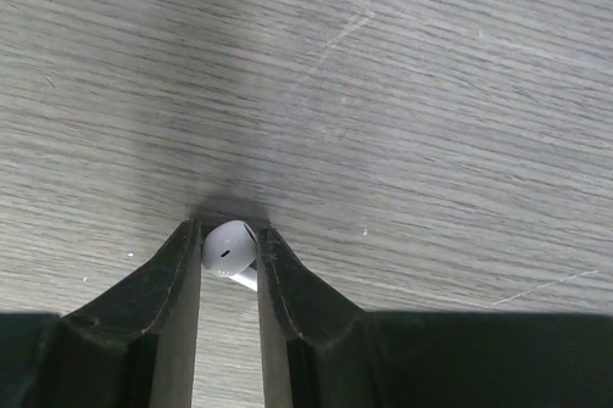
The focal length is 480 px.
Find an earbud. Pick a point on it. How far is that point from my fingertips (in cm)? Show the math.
Where the fingertips would meet: at (227, 240), depth ≈ 14.9 cm
Earbud: at (230, 244), depth ≈ 14.4 cm
Forward = object depth − fingertip depth = 14.4 − 14.9 = -0.5 cm
Right of the fingertips ≈ 0.1 cm
Down from the fingertips ≈ 0.0 cm
Straight-line distance = √(forward² + right² + down²) = √((-0.5)² + 0.1² + 0.0²) = 0.5 cm
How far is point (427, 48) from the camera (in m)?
0.126
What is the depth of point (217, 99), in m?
0.130
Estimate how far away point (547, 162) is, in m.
0.143
